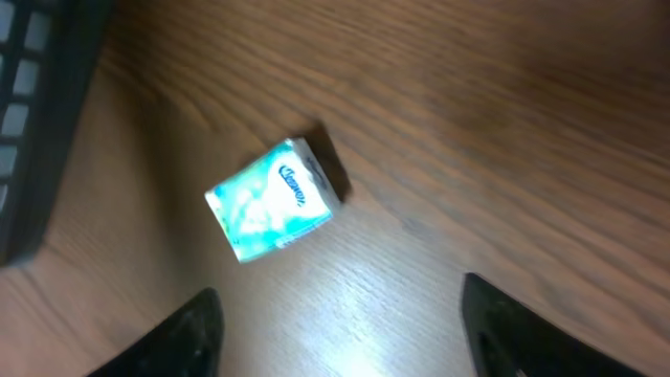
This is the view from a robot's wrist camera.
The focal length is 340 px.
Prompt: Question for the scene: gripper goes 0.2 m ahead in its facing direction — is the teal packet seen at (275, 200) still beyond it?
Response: no

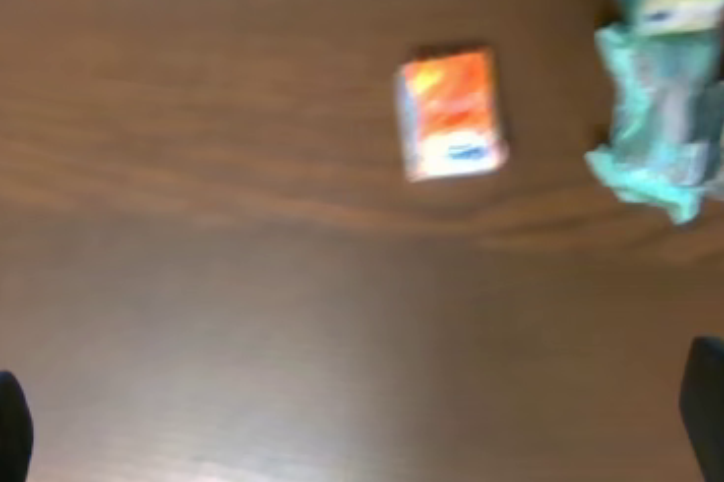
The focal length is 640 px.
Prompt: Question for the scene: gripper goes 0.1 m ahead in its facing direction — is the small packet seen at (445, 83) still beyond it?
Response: yes

